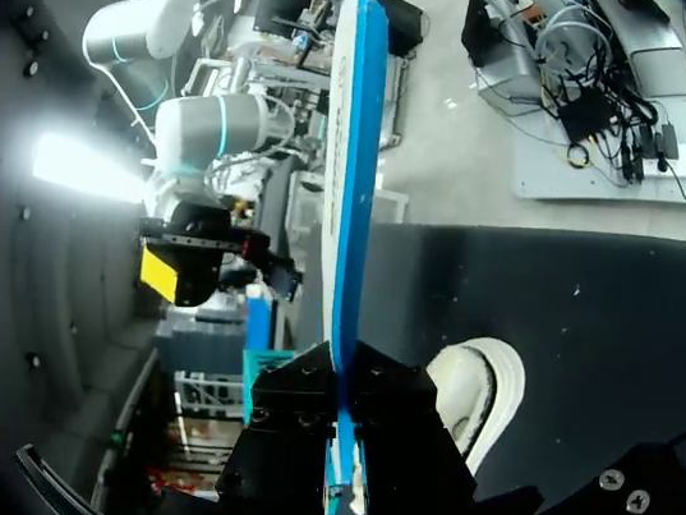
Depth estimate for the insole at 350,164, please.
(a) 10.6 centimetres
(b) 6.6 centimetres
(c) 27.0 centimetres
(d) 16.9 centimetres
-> b
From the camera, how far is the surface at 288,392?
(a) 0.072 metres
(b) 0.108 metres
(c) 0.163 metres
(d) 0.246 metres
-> a
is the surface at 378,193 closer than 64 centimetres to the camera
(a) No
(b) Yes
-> a
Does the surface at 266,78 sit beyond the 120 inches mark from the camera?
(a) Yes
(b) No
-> b
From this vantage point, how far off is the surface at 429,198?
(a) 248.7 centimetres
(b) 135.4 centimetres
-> b
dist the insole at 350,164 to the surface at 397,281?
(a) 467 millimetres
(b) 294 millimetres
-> b
